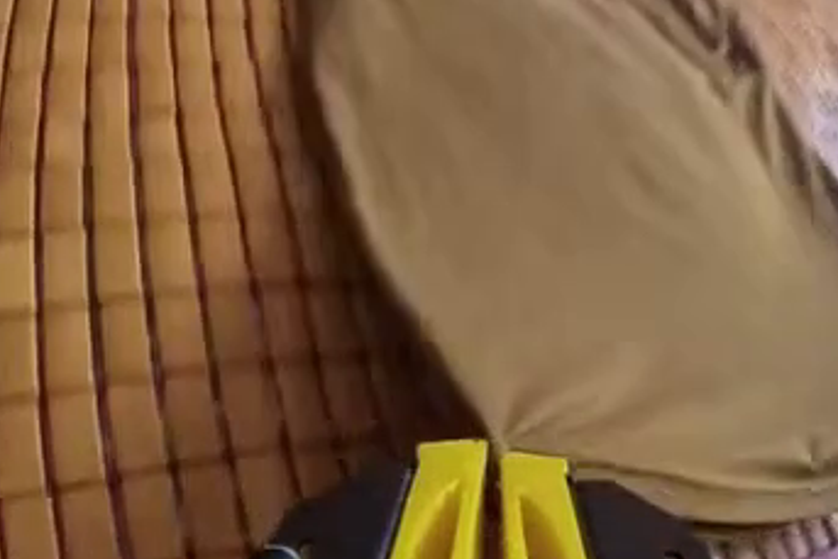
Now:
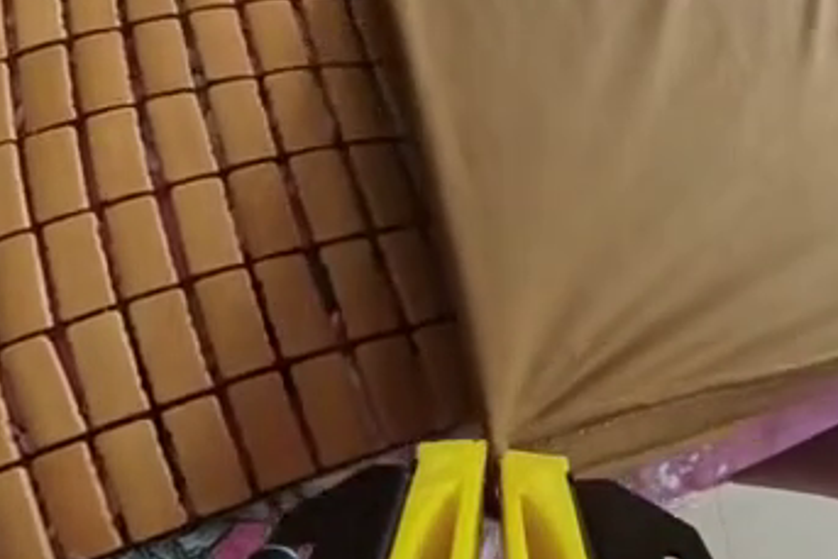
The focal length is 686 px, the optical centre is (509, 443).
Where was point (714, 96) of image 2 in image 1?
[648, 385]
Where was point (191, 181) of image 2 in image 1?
[147, 474]
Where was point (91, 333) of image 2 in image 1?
out of view
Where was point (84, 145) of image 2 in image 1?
[45, 423]
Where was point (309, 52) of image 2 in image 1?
[261, 347]
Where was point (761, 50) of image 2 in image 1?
[698, 330]
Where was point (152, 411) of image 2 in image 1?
out of view
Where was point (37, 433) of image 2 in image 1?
out of view
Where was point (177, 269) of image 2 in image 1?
out of view
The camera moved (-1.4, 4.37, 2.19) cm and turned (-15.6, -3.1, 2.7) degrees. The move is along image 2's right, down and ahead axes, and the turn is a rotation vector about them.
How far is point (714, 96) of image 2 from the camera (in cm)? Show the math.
Same point in image 1: (648, 385)
Lens distortion: too large to triangulate
Depth by eye ~ 30.3 cm
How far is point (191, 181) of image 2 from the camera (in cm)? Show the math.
Same point in image 1: (147, 474)
Lens distortion: too large to triangulate
Depth by eye ~ 21.1 cm
